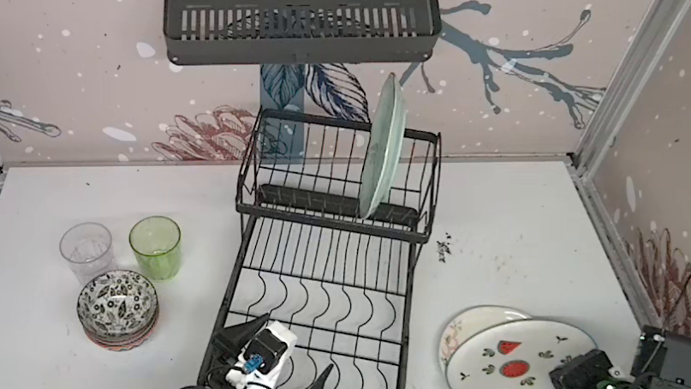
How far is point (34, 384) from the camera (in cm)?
93.7
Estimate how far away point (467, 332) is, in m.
0.97
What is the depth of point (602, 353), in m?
0.75
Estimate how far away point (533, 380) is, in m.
0.85
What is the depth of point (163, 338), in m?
0.99
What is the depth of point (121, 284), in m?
0.97
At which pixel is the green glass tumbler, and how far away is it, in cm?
(157, 253), 99.0 cm
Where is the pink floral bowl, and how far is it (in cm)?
(112, 302), 97.4 cm
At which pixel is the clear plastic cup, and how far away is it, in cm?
(89, 248), 106.7 cm
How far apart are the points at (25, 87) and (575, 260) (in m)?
1.04
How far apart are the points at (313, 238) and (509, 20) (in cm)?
49.5
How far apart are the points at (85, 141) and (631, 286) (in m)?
1.05
